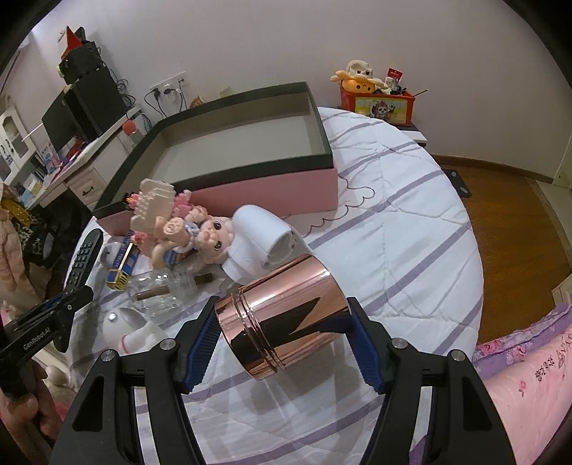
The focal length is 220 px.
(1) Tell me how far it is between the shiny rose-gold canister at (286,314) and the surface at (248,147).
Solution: 10.3 inches.
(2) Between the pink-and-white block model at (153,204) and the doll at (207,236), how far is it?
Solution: 2.1 inches.
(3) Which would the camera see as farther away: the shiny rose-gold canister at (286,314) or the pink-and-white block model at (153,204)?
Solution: The pink-and-white block model.
